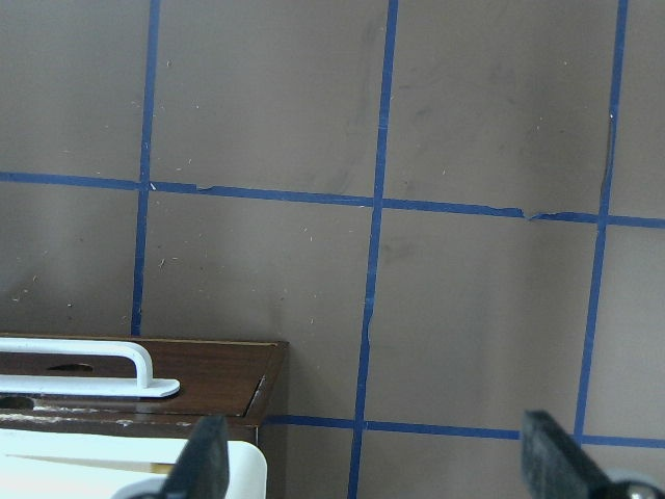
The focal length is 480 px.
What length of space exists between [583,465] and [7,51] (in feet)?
1.972

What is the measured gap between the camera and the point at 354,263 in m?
0.508

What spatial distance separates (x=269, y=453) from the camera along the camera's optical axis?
51.9 centimetres

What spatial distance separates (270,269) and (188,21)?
0.267 metres

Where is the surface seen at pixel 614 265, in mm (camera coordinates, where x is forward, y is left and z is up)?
(510, -298, -15)

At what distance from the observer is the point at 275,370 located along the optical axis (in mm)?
422

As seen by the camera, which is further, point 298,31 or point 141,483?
point 298,31

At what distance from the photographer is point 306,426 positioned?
0.519 metres

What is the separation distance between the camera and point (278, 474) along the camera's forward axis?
0.522m

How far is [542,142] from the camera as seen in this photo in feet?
1.643

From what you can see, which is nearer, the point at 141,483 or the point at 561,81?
the point at 141,483

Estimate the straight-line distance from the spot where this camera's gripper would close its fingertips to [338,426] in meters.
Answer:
0.382

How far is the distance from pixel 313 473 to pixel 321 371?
11.3 cm

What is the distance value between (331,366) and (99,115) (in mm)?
356

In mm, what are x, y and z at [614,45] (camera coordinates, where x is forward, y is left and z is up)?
(494, -289, 212)

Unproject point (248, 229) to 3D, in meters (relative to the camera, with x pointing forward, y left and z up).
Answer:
(0.504, 0.089, 0.023)

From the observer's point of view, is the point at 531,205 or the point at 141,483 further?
the point at 531,205

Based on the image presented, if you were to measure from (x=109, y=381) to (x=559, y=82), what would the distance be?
1.671ft

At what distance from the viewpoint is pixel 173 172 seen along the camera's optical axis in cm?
50.0

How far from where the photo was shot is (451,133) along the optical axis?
49.9cm

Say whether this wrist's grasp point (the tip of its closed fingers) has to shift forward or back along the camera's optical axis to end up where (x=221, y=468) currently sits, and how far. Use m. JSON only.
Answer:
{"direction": "back", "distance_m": 0.021}

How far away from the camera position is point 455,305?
20.15 inches

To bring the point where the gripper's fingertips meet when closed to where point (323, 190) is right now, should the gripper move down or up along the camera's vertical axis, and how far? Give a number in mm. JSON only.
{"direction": "up", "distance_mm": 121}

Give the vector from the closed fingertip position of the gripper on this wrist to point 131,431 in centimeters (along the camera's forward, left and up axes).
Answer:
(14.3, 14.0, -5.6)

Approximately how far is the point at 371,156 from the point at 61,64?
0.331 metres
